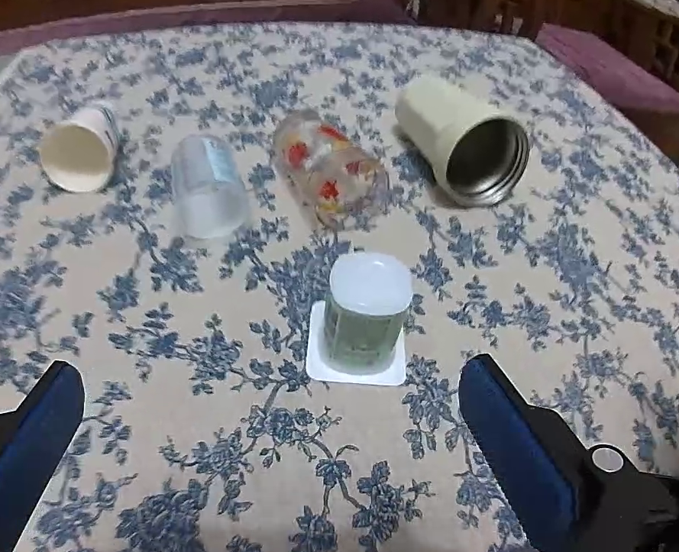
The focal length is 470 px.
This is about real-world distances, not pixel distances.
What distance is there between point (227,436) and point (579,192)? 42.2 cm
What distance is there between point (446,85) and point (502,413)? 40.4 cm
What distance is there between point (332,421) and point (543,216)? 28.6 cm
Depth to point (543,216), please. 41.9 cm
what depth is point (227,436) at 25.0 cm
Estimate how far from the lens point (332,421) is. 26.6 cm
